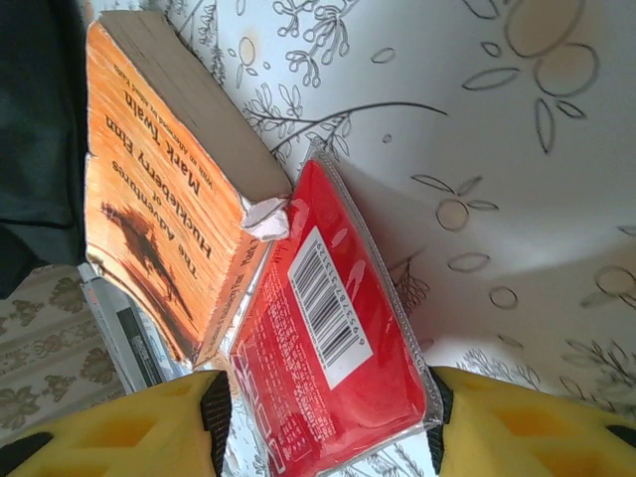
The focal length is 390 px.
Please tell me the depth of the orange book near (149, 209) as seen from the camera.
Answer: Looks like 188 mm.
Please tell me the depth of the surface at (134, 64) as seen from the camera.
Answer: Looks like 140 mm.
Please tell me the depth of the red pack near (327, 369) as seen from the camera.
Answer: Looks like 116 mm.
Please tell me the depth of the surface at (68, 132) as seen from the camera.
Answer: Looks like 253 mm.
